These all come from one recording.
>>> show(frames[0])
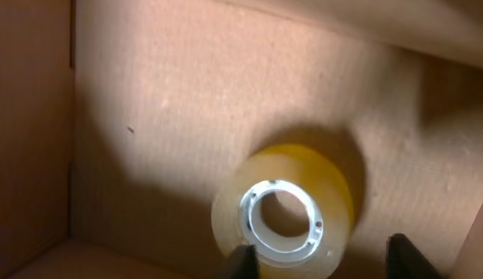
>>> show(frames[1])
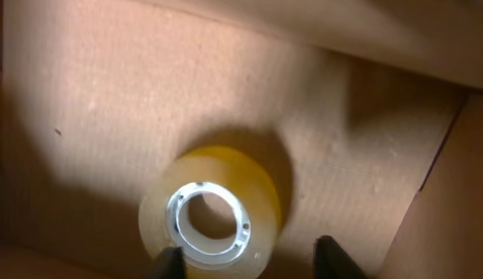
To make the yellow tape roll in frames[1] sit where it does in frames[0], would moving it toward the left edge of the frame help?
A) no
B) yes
A)
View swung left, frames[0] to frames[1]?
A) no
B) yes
A)
